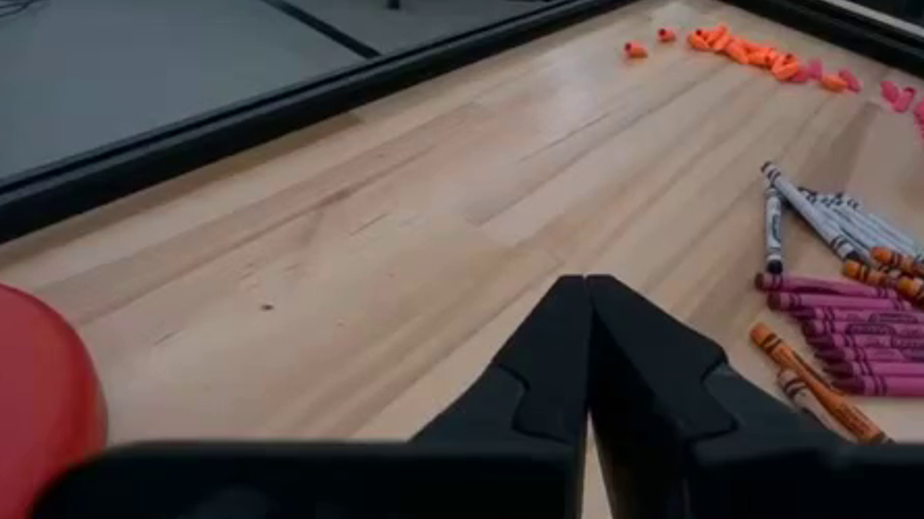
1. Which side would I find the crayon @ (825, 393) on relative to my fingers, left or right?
right
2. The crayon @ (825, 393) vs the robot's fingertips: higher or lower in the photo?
lower
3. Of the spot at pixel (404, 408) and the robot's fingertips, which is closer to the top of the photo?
the robot's fingertips
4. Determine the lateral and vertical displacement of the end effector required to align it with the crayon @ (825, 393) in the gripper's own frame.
right by 0.117 m, then down by 0.128 m
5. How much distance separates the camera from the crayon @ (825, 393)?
0.296 m
